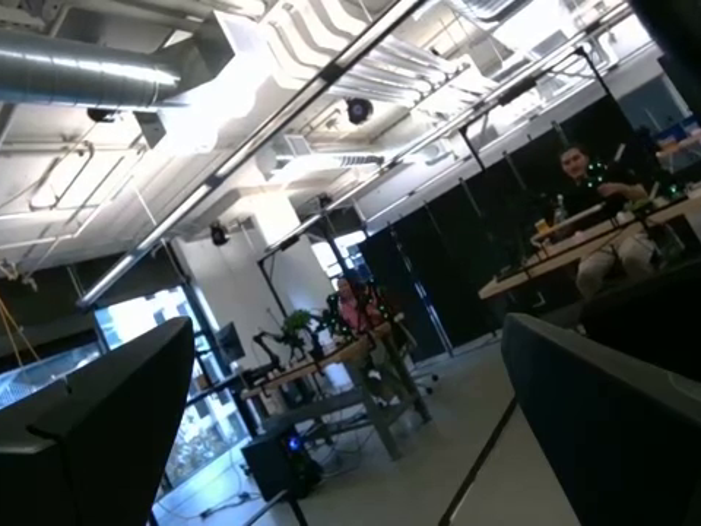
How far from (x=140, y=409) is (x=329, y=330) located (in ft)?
9.982

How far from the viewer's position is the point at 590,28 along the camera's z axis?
3.007m

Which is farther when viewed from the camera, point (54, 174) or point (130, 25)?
point (54, 174)

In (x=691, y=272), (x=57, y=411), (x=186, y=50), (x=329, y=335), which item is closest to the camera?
(x=57, y=411)

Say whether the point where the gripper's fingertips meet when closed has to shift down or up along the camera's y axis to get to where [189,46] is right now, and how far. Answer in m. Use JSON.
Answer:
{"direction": "up", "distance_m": 1.203}

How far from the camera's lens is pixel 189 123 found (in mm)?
2791

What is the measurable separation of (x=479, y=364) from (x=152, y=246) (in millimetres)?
2962

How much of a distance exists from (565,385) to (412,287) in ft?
12.390

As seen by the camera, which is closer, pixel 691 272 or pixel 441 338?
pixel 691 272

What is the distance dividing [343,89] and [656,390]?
348.5cm

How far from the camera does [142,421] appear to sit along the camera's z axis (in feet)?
0.252

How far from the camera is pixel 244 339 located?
14.205 feet

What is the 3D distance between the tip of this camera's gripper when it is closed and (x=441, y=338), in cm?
368.2

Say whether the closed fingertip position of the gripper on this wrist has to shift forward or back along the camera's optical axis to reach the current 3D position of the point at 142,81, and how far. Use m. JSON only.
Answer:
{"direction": "forward", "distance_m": 2.133}

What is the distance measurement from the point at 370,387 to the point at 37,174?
278.0 cm

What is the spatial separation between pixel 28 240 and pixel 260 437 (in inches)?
100.41

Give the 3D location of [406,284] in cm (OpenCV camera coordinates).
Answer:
(43.9, 16.9, 382.6)

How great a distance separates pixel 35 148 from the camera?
295.0 centimetres

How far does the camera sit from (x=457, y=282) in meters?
3.542

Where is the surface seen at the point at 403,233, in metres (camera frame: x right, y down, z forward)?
(0.423, -0.242, 3.886)

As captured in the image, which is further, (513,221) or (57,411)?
(513,221)

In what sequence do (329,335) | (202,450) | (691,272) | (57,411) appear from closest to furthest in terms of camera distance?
(57,411) < (691,272) < (329,335) < (202,450)

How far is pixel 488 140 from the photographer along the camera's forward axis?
10.879 feet

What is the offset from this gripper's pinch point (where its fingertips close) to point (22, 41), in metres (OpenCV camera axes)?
(-1.267, -0.873, 1.620)

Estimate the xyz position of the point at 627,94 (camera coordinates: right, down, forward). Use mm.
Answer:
(1639, -1003, 2923)

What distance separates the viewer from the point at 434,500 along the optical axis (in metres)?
2.090

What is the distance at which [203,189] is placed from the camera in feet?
11.943
